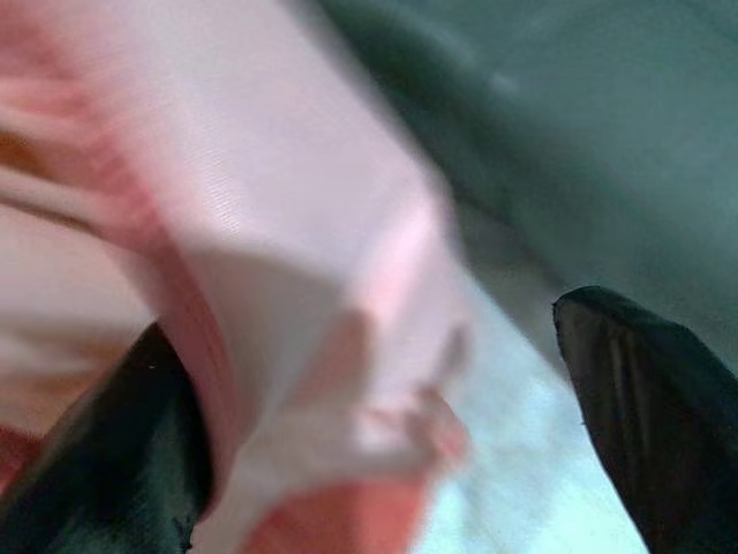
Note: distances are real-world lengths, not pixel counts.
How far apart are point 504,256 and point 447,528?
45.5 cm

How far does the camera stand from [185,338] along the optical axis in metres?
0.065

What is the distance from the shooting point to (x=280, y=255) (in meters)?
0.074

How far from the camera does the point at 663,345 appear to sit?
0.069 m

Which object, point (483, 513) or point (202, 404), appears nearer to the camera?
point (202, 404)

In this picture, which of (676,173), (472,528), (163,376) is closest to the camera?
(163,376)

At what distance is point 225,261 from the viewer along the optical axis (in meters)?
0.068

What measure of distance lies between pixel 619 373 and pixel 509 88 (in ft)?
1.575

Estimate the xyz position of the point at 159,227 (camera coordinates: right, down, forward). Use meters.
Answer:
(-0.030, -0.006, 0.067)

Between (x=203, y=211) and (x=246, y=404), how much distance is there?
0.096 feet

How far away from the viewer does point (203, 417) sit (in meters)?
0.065

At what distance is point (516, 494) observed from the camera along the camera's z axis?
645 mm

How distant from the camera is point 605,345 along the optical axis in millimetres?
80

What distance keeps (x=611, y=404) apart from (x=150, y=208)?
8.2 centimetres

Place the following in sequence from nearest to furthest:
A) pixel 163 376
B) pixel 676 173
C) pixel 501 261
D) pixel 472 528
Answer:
pixel 163 376 < pixel 676 173 < pixel 472 528 < pixel 501 261

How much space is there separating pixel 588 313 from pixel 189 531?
0.245ft

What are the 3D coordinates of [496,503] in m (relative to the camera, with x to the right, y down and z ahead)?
(0.175, 0.322, 0.646)

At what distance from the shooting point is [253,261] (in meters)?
0.071

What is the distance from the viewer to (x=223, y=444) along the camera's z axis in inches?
2.62

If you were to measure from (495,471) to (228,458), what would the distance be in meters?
0.682

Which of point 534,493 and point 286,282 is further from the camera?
point 534,493

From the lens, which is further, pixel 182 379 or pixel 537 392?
pixel 537 392

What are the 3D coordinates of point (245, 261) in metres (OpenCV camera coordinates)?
(-0.019, -0.002, 0.070)
